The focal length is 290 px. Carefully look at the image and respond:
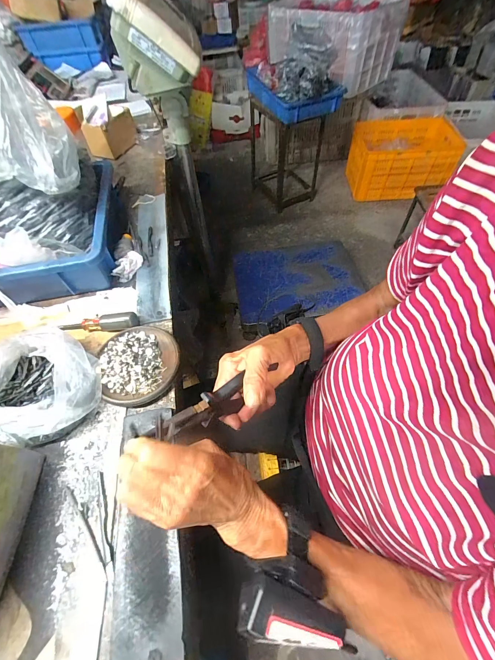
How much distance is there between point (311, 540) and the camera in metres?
0.232

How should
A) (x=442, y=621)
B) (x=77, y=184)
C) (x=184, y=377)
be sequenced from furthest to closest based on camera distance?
(x=184, y=377) → (x=77, y=184) → (x=442, y=621)

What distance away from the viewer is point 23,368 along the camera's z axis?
1.240 ft

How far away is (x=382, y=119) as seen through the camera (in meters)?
1.629

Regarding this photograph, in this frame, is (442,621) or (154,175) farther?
(154,175)

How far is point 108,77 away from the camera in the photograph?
41.35 inches

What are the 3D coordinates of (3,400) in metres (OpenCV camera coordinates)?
(-0.302, 0.089, 0.356)

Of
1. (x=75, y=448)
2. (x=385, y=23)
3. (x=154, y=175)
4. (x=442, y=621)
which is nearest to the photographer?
(x=442, y=621)

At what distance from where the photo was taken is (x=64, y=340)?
1.233 feet

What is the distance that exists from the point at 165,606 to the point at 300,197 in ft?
5.813

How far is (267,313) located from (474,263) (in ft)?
2.880

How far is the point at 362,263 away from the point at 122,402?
4.176 ft

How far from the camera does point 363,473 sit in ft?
0.972

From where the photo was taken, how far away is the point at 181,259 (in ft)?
3.911

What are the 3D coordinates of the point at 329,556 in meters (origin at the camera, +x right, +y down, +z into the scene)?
(0.067, 0.185, 0.227)

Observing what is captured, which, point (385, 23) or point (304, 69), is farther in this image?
point (385, 23)

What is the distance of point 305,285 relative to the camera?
115.6 centimetres

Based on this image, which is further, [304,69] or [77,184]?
[304,69]

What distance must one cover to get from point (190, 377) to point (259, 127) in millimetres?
1771

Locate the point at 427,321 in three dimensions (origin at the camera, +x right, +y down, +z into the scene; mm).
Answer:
(156, -7, 248)

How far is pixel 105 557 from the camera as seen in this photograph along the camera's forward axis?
0.874 ft

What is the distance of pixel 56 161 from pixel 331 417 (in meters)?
0.506

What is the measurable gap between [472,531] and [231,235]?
4.716 feet
